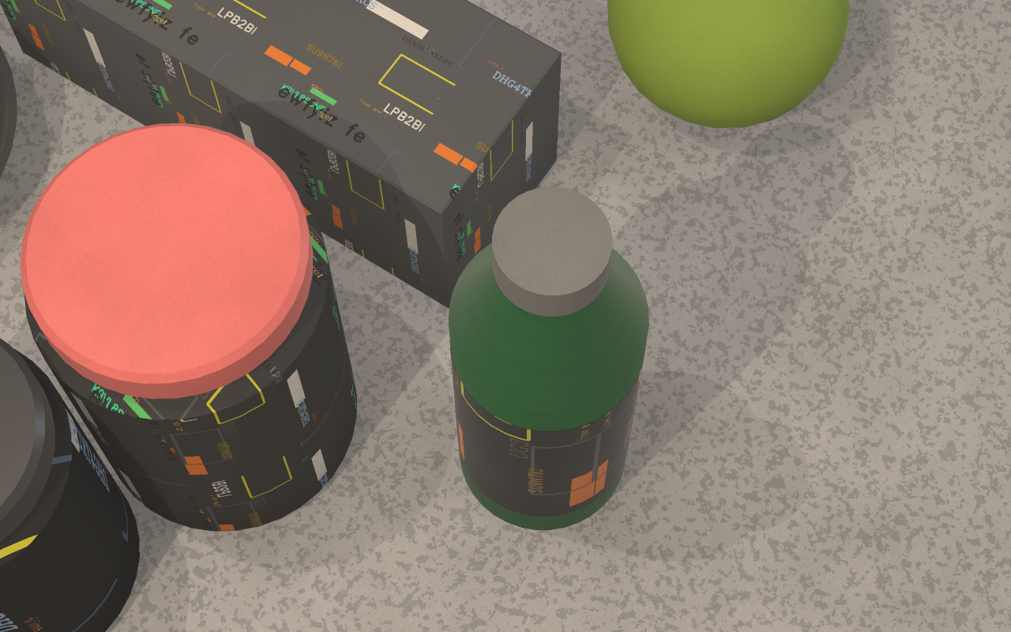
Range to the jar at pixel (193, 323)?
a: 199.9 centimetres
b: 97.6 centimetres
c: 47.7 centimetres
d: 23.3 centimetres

c

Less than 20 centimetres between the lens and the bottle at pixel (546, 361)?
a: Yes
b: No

b

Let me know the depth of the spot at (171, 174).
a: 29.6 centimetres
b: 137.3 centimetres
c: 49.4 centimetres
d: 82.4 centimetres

c

